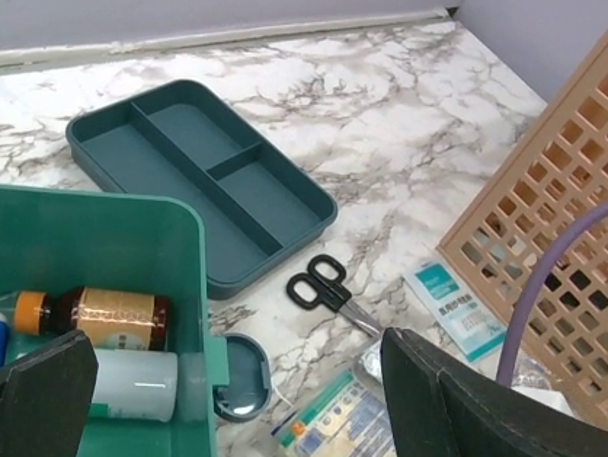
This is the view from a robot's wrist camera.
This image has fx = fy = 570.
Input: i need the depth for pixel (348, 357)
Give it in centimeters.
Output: It's roughly 45.3 centimeters from the lens.
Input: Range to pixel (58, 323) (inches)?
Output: The camera is 14.1 inches from pixel (58, 323).
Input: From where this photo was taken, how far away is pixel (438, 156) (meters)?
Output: Estimated at 0.661 meters.
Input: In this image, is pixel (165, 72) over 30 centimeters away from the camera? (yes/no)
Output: yes
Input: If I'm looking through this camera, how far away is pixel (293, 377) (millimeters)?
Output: About 427 millimeters from the camera.
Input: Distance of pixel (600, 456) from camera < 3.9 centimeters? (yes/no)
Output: no
